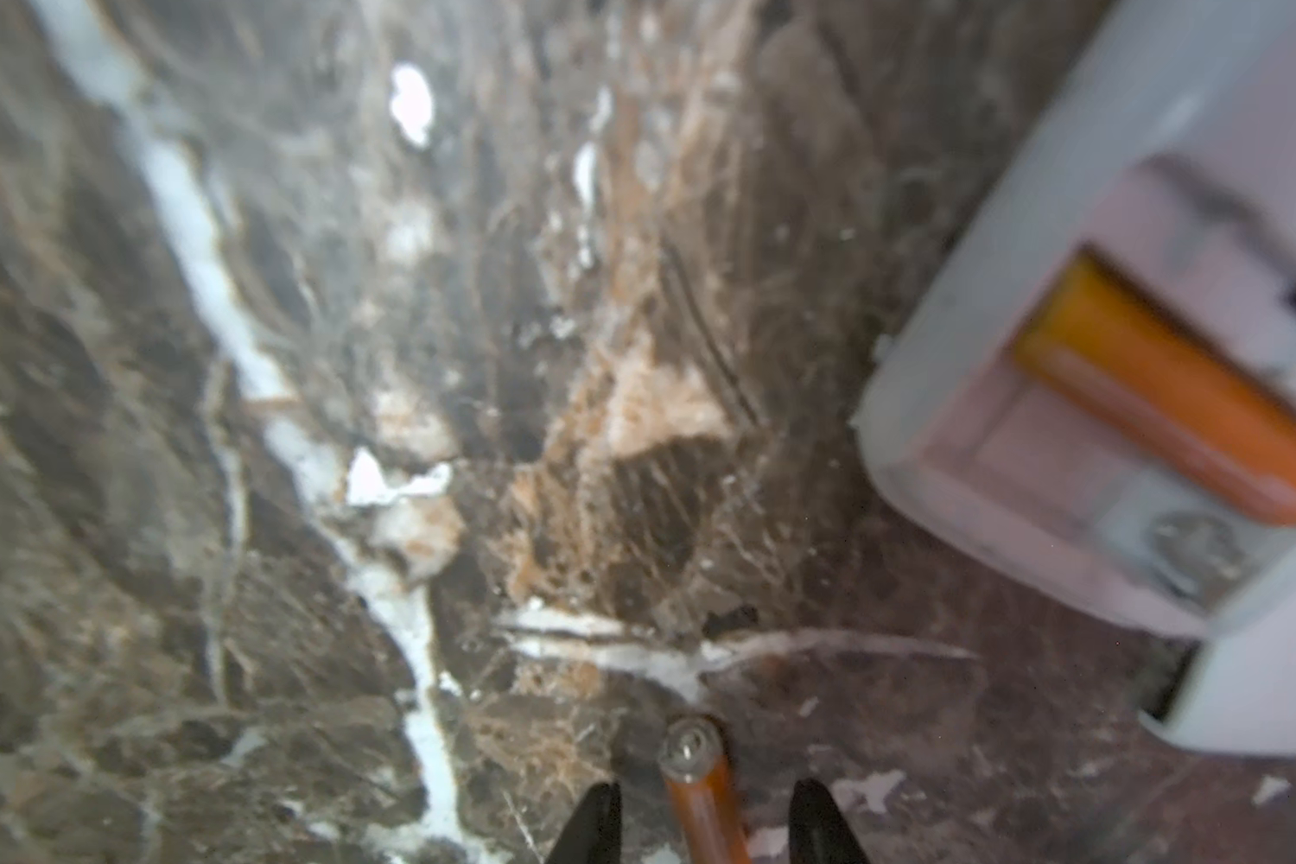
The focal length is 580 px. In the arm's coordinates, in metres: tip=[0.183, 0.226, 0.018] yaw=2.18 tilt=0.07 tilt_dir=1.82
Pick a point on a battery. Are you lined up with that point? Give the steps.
Battery: pixel (692, 747)
Where the gripper would land: (692, 803)
Error right in the image ≈ 0.000 m
Error up in the image ≈ 0.009 m
Image right, in the arm's axes = (cos(yaw), sin(yaw)) = (cos(2.18), sin(2.18)) = (-0.572, 0.820)
Image up, in the arm's axes = (-sin(yaw), cos(yaw)) = (-0.820, -0.572)
Move = error right × image right + error up × image up = 0.000 × (-0.572, 0.820) + 0.009 × (-0.820, -0.572) = (-0.007, -0.005) m
Target = tip + move = (0.183, 0.226) + (-0.007, -0.005) = (0.176, 0.221) m
Distance to move = √((-0.007)² + (-0.005)²) = 0.009 m
Lined up (within 0.02 m)? 0.009 < 0.02, so yes
